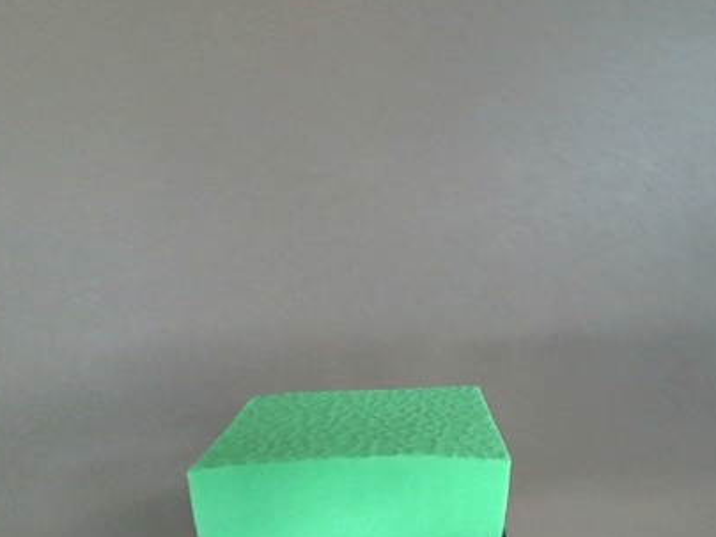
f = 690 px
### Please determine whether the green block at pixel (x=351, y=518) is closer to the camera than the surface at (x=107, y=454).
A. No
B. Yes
B

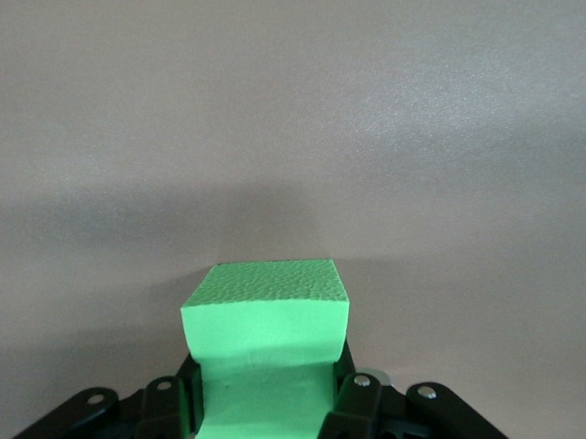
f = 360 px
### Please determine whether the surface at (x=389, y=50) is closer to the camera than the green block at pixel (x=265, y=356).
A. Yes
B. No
B

